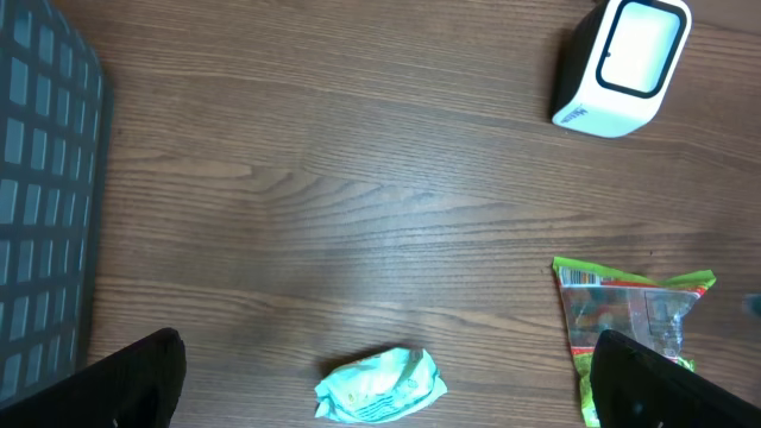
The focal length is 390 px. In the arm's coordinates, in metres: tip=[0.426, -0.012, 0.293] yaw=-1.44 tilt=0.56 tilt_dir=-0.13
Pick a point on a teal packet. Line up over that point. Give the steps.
Teal packet: at (378, 388)
Spot straight below the gripper: (333, 273)
Offset right in the picture ≈ 0.040 m
Offset up in the picture ≈ -0.101 m
Picture right, in the arm's axes = (cos(yaw), sin(yaw)) = (cos(-1.44), sin(-1.44)) = (0.130, -0.991)
Picture up, in the arm's axes = (-sin(yaw), cos(yaw)) = (0.991, 0.130)
Move = offset right × picture right + offset up × picture up = 0.040 × (0.130, -0.991) + (-0.101) × (0.991, 0.130) = (-0.095, -0.053) m
New position = tip + move = (0.426, -0.012) + (-0.095, -0.053) = (0.331, -0.065) m
Length of the move = √((-0.095)² + (-0.053)²) = 0.109 m
Already lined up (within 0.02 m)? 0.109 ≥ 0.02, so no
